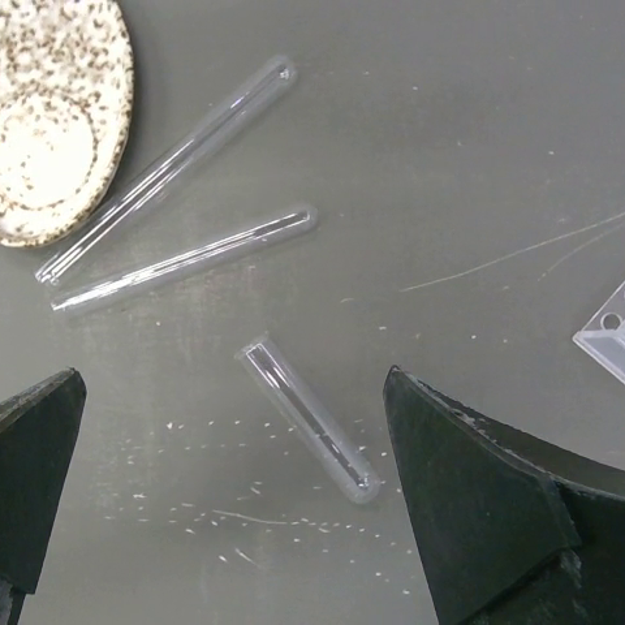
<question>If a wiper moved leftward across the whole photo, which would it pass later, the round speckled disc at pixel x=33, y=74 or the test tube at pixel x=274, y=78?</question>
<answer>the round speckled disc</answer>
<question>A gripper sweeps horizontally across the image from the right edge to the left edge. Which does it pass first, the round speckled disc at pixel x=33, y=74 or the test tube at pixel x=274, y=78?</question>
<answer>the test tube</answer>
